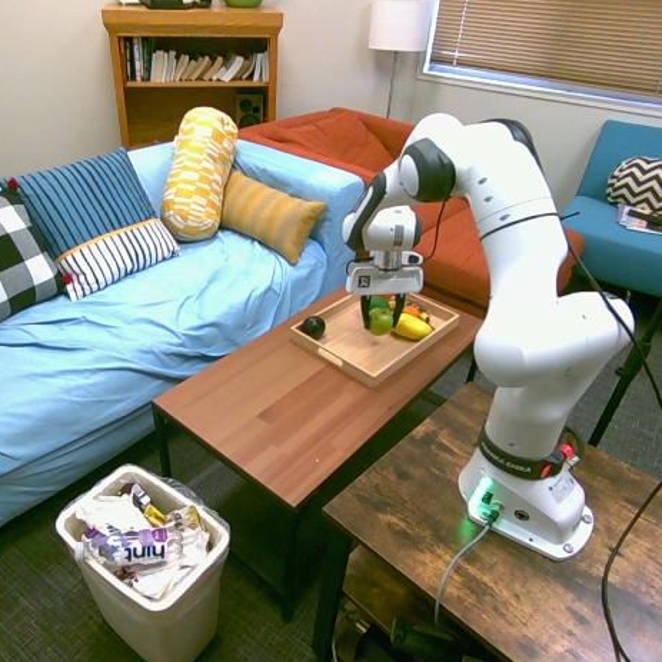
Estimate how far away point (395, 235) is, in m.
1.277
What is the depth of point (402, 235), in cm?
127.8
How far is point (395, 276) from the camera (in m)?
1.440
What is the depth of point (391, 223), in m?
1.274
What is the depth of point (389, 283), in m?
1.441
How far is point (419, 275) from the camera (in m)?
1.446
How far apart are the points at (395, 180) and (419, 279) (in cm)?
40.0
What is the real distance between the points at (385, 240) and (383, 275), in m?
0.164
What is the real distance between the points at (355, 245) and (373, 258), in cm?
13.9
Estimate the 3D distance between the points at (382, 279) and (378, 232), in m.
0.188
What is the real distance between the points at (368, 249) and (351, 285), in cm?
14.2
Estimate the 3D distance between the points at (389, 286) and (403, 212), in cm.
21.9
